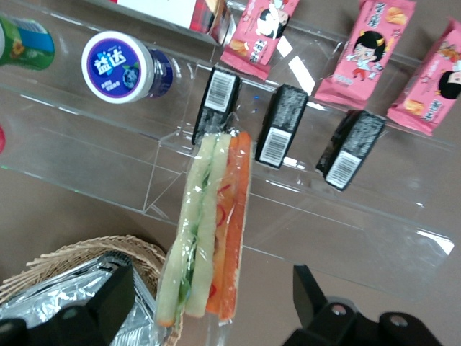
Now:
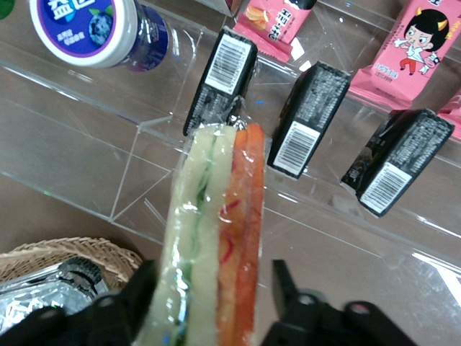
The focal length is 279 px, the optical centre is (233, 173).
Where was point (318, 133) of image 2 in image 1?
[289, 134]
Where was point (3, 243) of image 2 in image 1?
[44, 247]
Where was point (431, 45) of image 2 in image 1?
[374, 57]
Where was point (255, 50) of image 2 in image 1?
[238, 79]
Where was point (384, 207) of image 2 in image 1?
[344, 184]
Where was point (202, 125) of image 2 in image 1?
[205, 135]
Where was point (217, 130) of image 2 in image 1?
[217, 138]
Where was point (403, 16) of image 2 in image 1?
[351, 37]
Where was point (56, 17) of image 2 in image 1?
[100, 73]
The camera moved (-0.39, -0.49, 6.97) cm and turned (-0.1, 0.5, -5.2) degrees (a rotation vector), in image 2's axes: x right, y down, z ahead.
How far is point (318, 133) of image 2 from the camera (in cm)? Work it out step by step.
Same point in image 1: (289, 134)
Lens distortion: small
Corrected for the turn = (289, 134) rotated by (0.1, -0.5, 5.2) degrees = (290, 139)
Parallax in x = 290 - 318 = -28 px
Pixels from centre = 290 - 233 = 57 px
Depth = (focal length · move right - pixels from centre · move ahead) / parallax = (279 · (-0.39) - 57 · 6.97) / (-28) = (-108.81 - 397.29) / (-28) = -506.1 / (-28) = 18.1 cm
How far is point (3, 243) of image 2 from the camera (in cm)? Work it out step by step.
Same point in image 1: (44, 247)
Lens distortion: small
Corrected for the turn = (44, 247) rotated by (0.1, -0.5, 5.2) degrees = (35, 229)
Parallax in x = 35 - 3 = 32 px
Pixels from centre = 35 - 233 = -198 px
Depth = (focal length · move right - pixels from centre · move ahead) / parallax = (279 · (-0.39) - (-198) · 6.97) / 32 = (-108.81 - (-1380.06)) / 32 = 1271.25 / 32 = 39.7 cm
